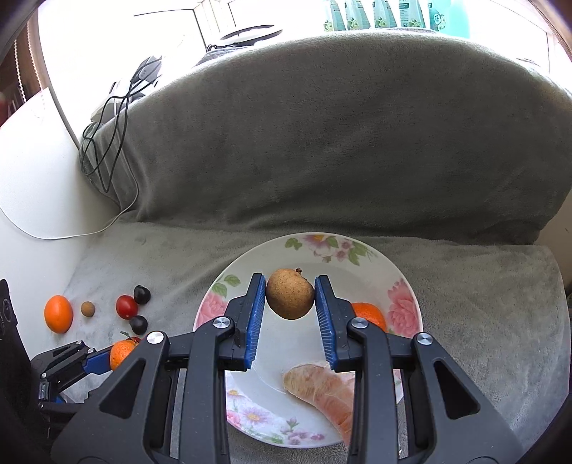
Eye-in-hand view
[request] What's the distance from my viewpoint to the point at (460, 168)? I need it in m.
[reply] Maybe 0.148 metres.
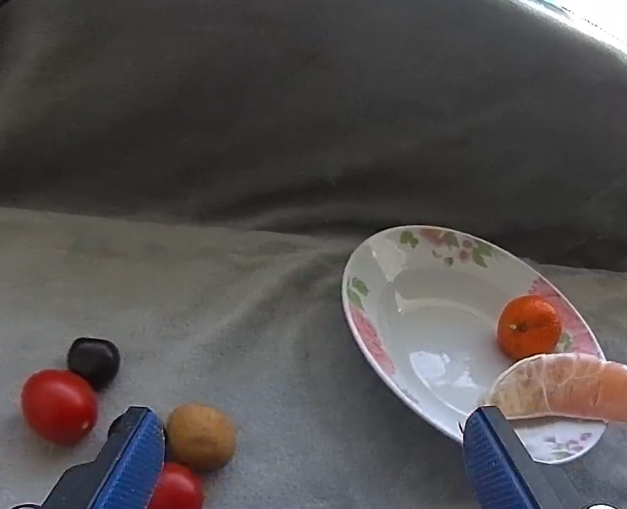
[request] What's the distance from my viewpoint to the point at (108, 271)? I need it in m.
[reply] Maybe 0.271 metres.
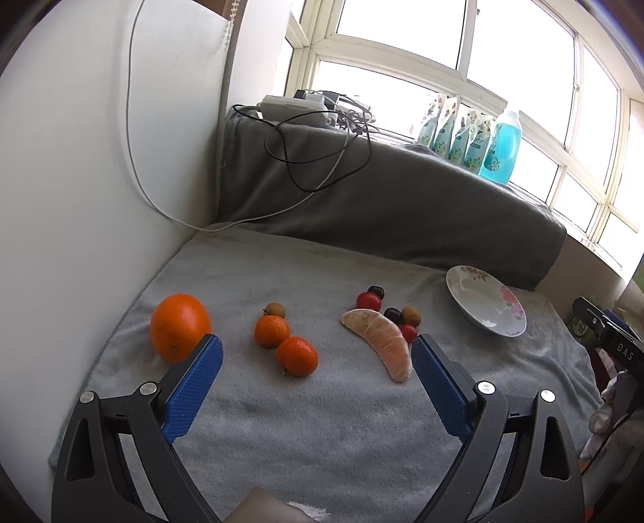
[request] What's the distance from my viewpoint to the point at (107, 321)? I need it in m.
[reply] Maybe 0.201 metres.
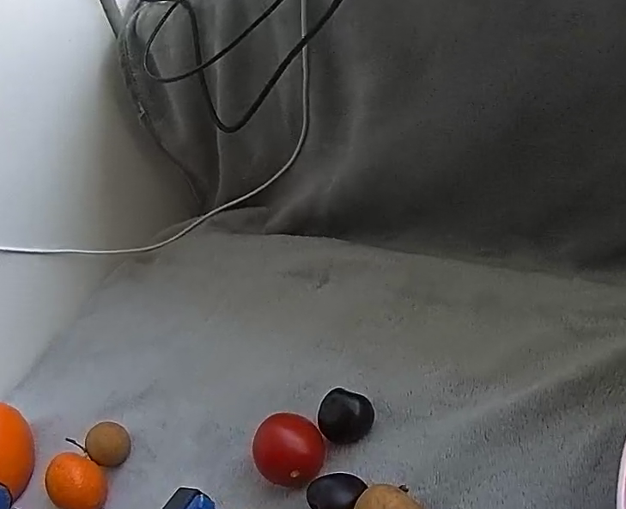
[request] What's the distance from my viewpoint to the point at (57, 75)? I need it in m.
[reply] Maybe 0.401 metres.
